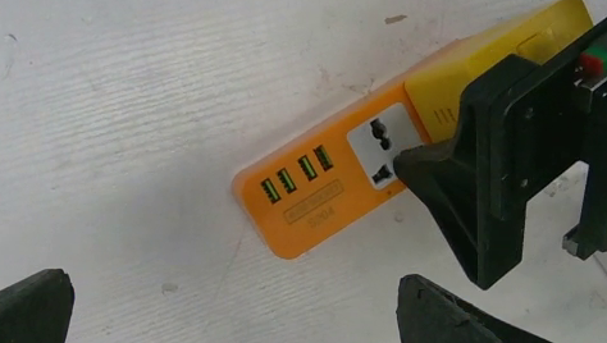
- If I'm looking through this camera, how far away is the spot at pixel x=414, y=233? In cm, please.
- It's roughly 32.7 cm from the lens.
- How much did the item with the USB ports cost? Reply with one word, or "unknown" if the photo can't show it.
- Unknown
- Out of the strip at x=327, y=182 and the spot at pixel x=592, y=261, which one is the farther away?
- The spot at pixel x=592, y=261 sits farther back.
- Checking: how far is the spot at pixel x=493, y=99 from my camera right now? In cm, please.
- Somewhere near 16.8 cm.
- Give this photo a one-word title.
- Charging
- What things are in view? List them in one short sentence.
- An orange power strip with a yellow object at one end lies on a scuffed whitish surface, with black gripper parts around it.
